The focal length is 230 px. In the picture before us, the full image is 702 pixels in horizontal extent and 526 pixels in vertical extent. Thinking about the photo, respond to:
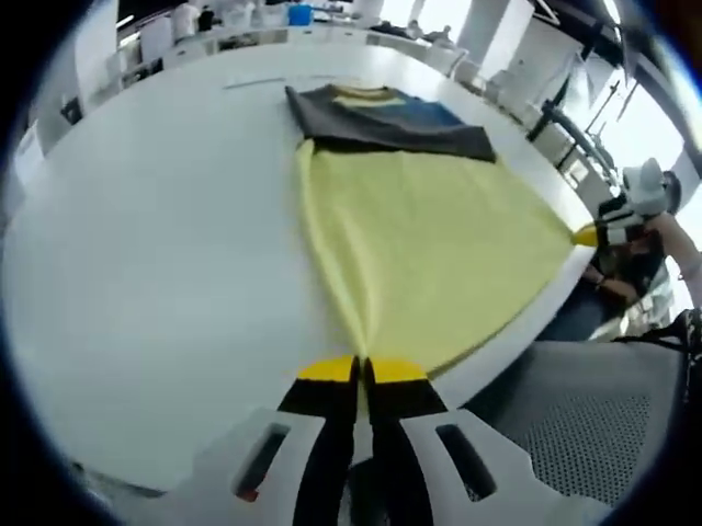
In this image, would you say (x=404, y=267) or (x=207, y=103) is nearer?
(x=404, y=267)

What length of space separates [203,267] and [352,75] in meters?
0.51

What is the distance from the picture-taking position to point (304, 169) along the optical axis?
0.677 feet

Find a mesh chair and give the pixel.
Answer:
(592, 427)

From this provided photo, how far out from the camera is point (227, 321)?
130 mm

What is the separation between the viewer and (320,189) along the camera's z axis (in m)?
0.20

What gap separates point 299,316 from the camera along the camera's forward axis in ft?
0.47

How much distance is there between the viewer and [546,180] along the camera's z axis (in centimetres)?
35.5

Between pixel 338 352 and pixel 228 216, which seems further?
pixel 228 216

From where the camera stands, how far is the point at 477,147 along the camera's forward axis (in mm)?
299

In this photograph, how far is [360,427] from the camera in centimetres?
11.3

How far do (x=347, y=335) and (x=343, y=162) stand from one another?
0.17 metres

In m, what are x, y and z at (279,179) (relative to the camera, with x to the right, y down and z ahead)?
(-0.075, -0.074, 0.198)

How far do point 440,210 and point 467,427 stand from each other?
0.651 feet

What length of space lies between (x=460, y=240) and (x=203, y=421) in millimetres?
250

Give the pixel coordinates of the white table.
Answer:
(143,251)

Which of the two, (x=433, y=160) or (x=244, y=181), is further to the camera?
(x=433, y=160)

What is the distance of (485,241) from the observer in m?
0.21

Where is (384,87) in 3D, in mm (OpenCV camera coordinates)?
(48, -337, 366)
